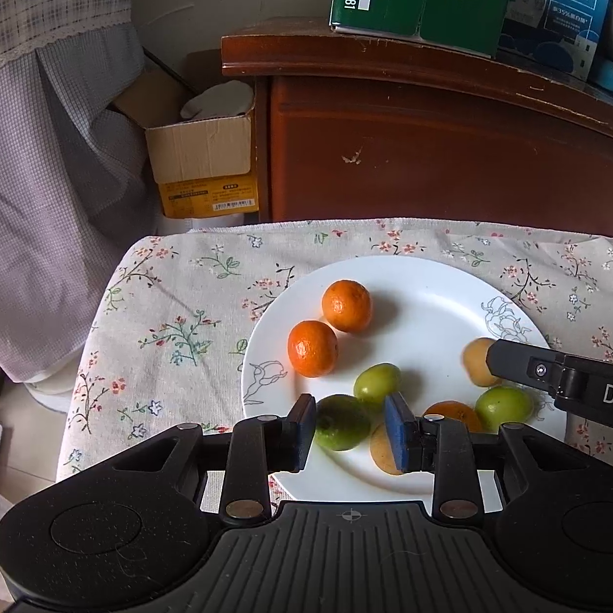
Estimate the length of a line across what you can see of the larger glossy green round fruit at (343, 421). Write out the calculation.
Physical size ≈ 2.8 cm
Edge pixels: (341, 451), (346, 395)
Size in pixels = √((346 - 341)² + (451 - 395)²) = 56 px
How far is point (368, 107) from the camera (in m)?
0.236
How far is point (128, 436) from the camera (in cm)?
17.8
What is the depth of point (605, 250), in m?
0.341
